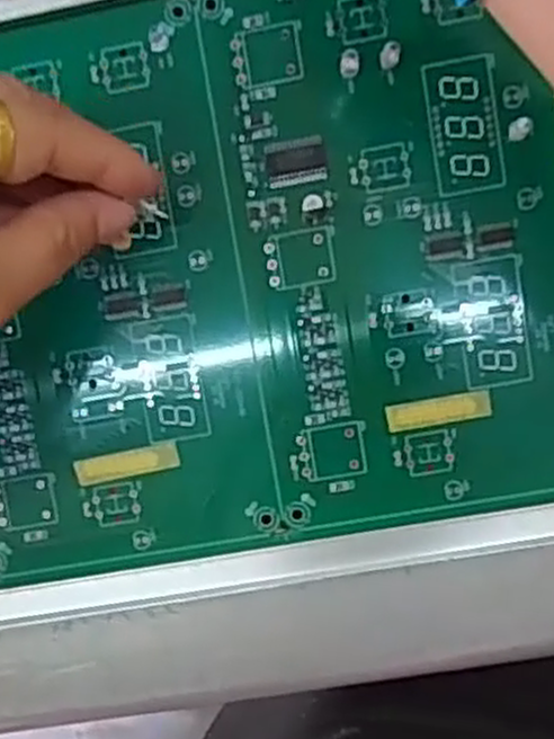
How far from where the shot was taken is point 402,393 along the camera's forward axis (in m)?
0.283

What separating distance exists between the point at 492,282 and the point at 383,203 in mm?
41

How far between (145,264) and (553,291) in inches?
4.98

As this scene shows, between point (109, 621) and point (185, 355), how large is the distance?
88 millimetres

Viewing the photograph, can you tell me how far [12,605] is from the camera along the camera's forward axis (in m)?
0.284

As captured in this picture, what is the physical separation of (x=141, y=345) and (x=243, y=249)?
1.73 inches

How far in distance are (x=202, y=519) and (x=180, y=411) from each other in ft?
0.117

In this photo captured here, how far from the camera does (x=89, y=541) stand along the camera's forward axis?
0.287 m

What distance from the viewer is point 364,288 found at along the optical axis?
282mm

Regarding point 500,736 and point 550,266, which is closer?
point 550,266

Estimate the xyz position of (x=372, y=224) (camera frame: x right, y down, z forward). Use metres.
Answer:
(0.029, -0.044, 0.282)

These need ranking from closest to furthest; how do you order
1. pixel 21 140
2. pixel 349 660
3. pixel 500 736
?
pixel 21 140, pixel 349 660, pixel 500 736

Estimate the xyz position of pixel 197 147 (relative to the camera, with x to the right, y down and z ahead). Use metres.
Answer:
(-0.025, -0.068, 0.284)

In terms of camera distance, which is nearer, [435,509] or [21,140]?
[21,140]

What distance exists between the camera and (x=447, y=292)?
28.1 cm

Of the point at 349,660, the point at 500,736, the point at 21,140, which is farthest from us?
the point at 500,736

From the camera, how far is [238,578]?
0.909 ft

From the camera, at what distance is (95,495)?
286mm

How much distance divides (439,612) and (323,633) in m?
0.036

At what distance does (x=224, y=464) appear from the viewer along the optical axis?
286 mm

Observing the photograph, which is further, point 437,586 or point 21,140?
point 437,586

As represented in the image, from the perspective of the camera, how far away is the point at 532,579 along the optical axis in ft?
0.888

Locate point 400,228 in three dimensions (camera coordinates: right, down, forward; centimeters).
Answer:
(3.8, -4.3, 28.2)
